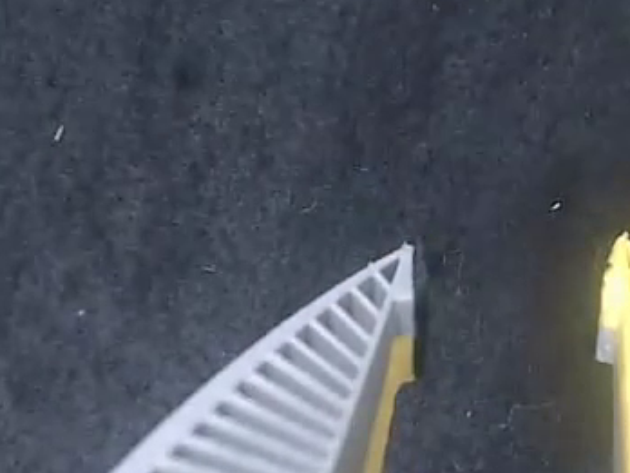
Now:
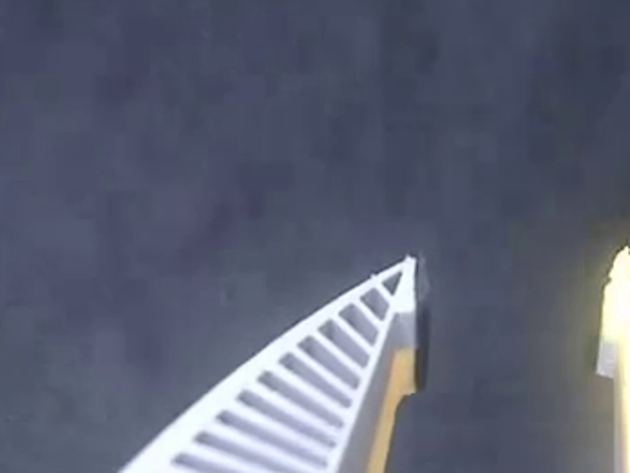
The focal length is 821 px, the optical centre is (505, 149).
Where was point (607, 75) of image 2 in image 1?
[413, 103]
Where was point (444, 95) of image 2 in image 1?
[211, 143]
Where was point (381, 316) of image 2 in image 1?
on the gripper
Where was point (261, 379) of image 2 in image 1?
on the gripper
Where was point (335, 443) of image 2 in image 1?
on the gripper
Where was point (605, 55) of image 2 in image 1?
[409, 79]
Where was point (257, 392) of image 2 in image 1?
on the gripper
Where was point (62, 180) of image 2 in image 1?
out of view
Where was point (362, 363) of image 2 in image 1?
on the gripper
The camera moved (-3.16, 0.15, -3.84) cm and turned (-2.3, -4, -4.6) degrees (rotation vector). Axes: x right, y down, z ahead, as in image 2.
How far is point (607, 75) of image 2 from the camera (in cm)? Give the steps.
Match in image 1: (413, 103)
Lens distortion: small
Corrected for the turn = (413, 103) rotated by (2.3, 4, 4.6) degrees = (476, 65)
Shift in x = 476 − 607 = -131 px
Pixels from centre = 476 − 505 = -29 px
Depth = (focal length × move right − pixels from centre × move ahead) / shift = (821 × (-3.16) − (-29) × (-3.84)) / (-131) = (-2594.36 − 111.36) / (-131) = -2705.72 / (-131) = 20.7 cm
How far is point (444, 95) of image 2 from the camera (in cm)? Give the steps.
Match in image 1: (211, 143)
Lens distortion: small
Corrected for the turn = (211, 143) rotated by (2.3, 4, 4.6) degrees = (276, 90)
Shift in x = 276 − 444 = -168 px
Pixels from centre = 276 − 505 = -229 px
Depth = (focal length × move right − pixels from centre × move ahead) / shift = (821 × (-3.16) − (-229) × (-3.84)) / (-168) = (-2594.36 − 879.36) / (-168) = -3473.72 / (-168) = 20.7 cm
